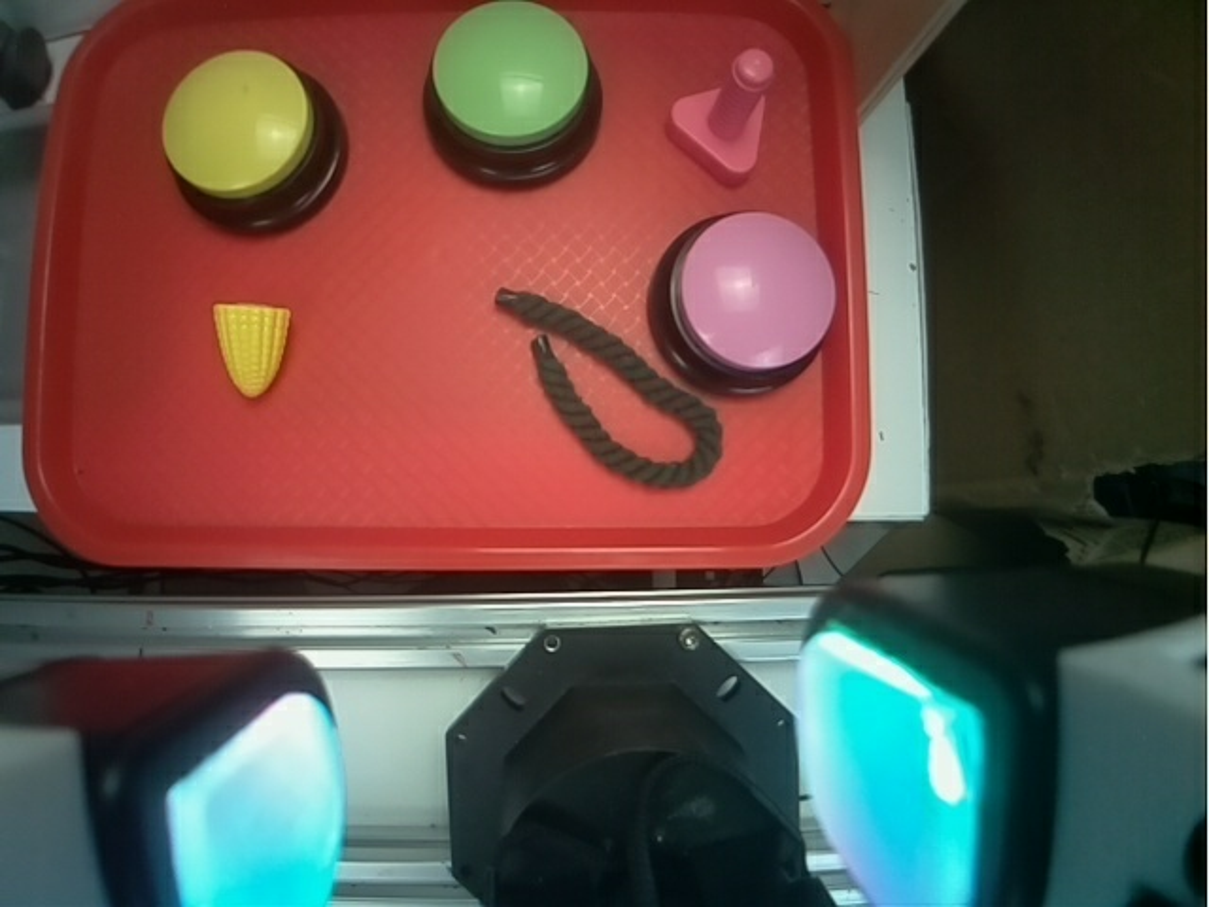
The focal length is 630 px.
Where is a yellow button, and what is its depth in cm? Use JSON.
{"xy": [238, 123], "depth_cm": 27.0}
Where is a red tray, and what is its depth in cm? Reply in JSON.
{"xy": [475, 520], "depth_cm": 30.3}
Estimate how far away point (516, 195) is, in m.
0.314
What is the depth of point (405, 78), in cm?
31.5
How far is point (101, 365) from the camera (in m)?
0.299
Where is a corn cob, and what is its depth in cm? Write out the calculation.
Pixel: (252, 348)
Edge pixels: (252, 305), (252, 397)
Apparent size = 397 - 305 = 92 px
True size ≈ 4.3 cm
Depth = focal length * true size / apparent size = 630 * 4.3 / 92 = 29.4 cm
